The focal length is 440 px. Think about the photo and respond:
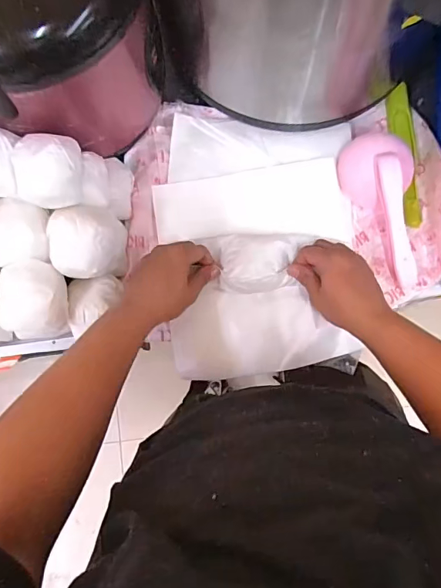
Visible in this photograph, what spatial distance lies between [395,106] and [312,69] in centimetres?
15.3

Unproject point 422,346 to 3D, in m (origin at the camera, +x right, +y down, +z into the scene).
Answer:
(0.198, 0.052, 0.430)

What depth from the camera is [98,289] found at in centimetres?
52.6

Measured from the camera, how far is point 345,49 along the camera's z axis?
1.691 ft

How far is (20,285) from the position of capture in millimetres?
471

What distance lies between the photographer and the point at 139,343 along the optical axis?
448mm

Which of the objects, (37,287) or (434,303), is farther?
(434,303)

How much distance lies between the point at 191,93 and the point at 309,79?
16.6 centimetres

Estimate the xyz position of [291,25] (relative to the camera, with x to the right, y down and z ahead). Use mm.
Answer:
(81, -305, 500)

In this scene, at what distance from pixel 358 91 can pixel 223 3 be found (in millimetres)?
212

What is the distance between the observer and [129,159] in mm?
610

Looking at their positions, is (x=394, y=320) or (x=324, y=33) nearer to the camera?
(x=394, y=320)

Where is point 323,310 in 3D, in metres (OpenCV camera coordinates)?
(0.119, 0.019, 0.507)

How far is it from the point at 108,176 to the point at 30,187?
0.106m

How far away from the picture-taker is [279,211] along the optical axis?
59.5cm

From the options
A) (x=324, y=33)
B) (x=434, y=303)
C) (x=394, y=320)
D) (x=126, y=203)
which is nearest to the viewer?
(x=394, y=320)

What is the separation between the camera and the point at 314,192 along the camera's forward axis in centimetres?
59.7

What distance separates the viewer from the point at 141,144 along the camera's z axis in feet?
2.021

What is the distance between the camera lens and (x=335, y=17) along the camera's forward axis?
484mm

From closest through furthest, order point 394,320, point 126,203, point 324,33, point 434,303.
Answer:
point 394,320, point 324,33, point 126,203, point 434,303

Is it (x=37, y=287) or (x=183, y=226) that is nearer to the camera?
(x=37, y=287)

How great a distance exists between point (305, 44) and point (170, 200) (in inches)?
9.73

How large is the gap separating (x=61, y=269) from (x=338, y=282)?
312 millimetres
